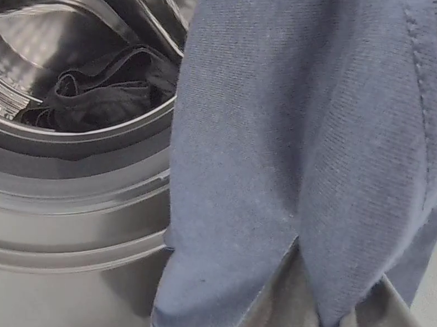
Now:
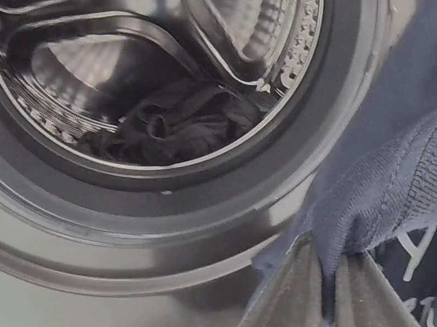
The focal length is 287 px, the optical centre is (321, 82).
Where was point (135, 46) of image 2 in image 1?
[77, 19]
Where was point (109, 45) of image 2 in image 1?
[50, 16]
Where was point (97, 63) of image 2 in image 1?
[36, 37]
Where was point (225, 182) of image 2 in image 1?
[137, 149]
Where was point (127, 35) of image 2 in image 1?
[67, 5]
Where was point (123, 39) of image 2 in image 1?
[63, 10]
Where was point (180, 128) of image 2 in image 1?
[91, 90]
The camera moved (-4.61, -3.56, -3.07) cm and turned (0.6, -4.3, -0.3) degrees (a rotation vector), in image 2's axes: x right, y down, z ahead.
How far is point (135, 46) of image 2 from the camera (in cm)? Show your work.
In image 1: (77, 19)
Lens distortion: too large to triangulate
Depth: about 38.5 cm
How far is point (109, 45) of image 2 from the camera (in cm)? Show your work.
In image 1: (50, 16)
Lens distortion: too large to triangulate
Depth: about 36.4 cm
